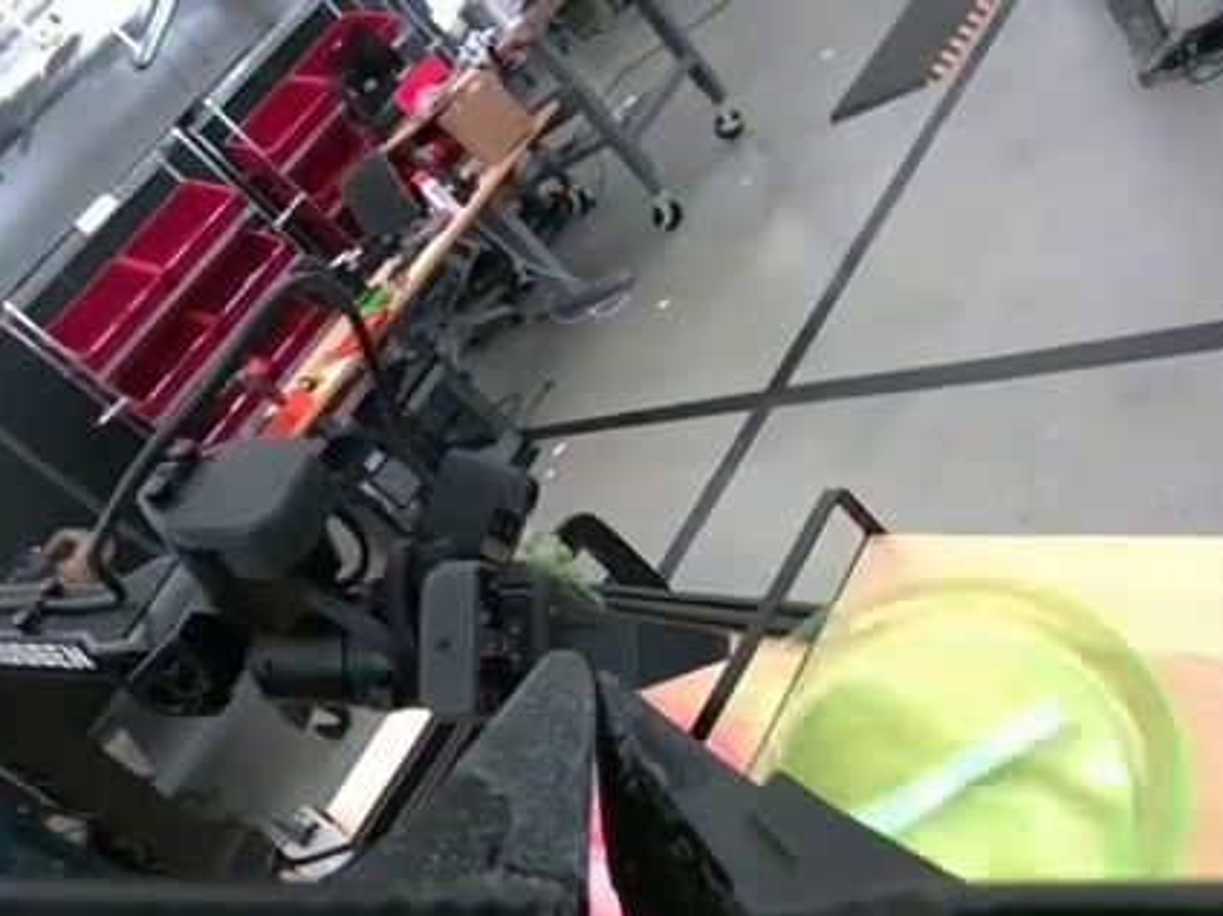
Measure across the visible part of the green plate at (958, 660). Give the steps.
Actual span ≈ 15.4 cm
Edges: (820, 641), (1184, 825)
Span in the image = √((1184 − 820)² + (825 − 641)²) = 408 px
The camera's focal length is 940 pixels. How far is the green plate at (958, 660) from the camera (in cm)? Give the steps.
Depth = focal length × actual span ÷ span in the image = 940 × 15.4 ÷ 408 = 35.5 cm
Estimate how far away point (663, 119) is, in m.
4.536
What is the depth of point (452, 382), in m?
3.358
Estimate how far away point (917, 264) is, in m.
2.315
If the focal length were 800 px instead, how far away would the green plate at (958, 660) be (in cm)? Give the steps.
Depth = focal length × actual span ÷ span in the image = 800 × 15.4 ÷ 408 = 30.2 cm
